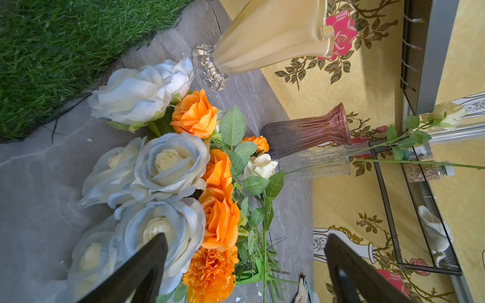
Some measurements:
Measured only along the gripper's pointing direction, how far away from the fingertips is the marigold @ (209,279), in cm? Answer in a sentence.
The marigold @ (209,279) lies ahead of the gripper tips, along the gripper axis, by 5.0 centimetres.
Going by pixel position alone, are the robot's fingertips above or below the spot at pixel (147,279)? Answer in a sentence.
The robot's fingertips appear above the spot at pixel (147,279) in the photo.
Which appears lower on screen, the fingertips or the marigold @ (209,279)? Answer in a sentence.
The marigold @ (209,279) is lower in the photo.
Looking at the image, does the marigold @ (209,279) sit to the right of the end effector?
no
